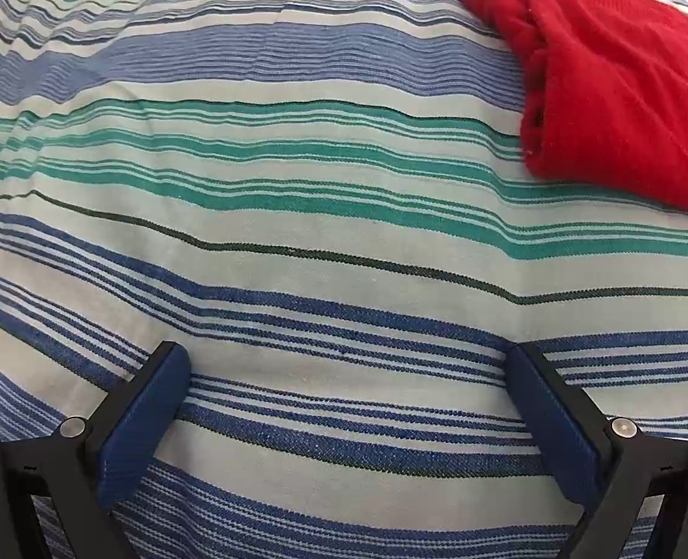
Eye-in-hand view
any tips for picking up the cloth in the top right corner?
pinch a fold at its edge and lift slowly so you don't grab the fabric underneath too.

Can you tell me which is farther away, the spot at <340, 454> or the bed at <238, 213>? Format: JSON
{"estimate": "bed at <238, 213>"}

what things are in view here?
there's a striped sheet of fabric, a red piece of cloth and the gripper's two fingers.

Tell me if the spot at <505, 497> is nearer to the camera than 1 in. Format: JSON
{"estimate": false}

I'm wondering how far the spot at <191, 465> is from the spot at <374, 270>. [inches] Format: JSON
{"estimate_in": 2.6}

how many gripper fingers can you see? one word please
two

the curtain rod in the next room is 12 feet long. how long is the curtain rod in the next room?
the curtain rod is 12 feet long.

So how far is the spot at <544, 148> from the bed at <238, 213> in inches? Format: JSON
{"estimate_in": 3.9}

